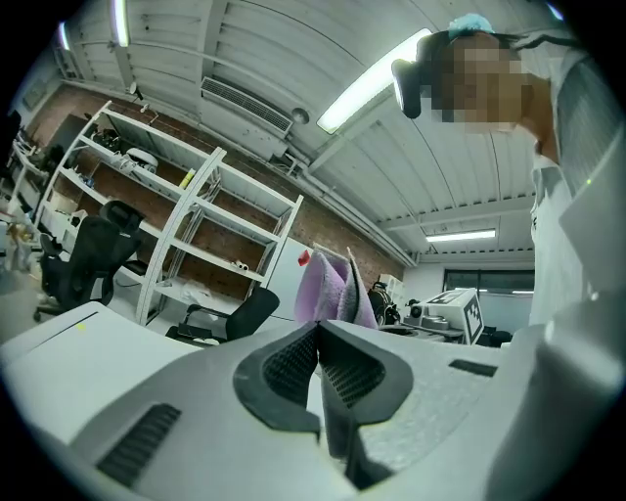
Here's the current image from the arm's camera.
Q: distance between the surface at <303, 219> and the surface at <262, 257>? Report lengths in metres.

Around 0.971 m

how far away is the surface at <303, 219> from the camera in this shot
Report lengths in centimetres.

Around 255.5 cm

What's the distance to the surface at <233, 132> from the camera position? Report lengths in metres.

Around 1.667 m

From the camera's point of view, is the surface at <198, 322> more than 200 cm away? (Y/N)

N

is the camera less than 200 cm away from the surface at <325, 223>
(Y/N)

N

